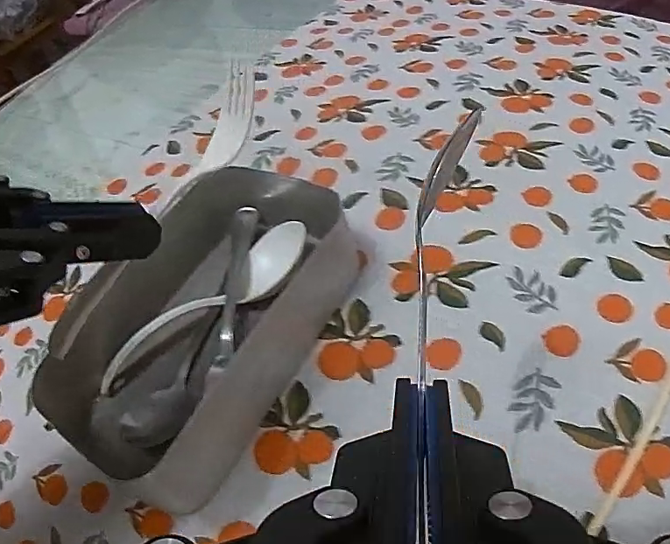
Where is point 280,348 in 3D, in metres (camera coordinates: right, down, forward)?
(-0.030, 0.041, 0.291)

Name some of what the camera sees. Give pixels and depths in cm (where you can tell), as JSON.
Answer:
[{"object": "tray", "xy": [247, 426], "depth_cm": 28.2}, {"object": "metal spoon", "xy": [440, 172]}, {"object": "pale chopstick", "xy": [643, 435], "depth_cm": 23.0}]

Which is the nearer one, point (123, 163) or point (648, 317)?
point (648, 317)

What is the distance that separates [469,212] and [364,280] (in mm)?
87

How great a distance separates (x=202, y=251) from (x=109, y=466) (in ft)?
0.546

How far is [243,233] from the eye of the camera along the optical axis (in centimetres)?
37.7

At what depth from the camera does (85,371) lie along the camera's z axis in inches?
12.52

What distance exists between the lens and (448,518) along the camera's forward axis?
0.081 metres

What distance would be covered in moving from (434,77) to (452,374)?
1.051ft

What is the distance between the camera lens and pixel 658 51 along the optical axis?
0.453 meters

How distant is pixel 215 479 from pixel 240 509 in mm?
20

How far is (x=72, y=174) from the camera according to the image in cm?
54.9

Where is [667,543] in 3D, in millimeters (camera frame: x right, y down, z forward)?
(47, 41, 61)

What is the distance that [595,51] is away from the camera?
0.470 m

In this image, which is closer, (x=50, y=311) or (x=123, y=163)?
(x=50, y=311)

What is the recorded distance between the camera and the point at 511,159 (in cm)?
38.6

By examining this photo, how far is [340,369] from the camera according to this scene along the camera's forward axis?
1.001 feet

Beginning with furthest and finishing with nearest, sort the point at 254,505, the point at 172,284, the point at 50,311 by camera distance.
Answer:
the point at 50,311 > the point at 172,284 > the point at 254,505
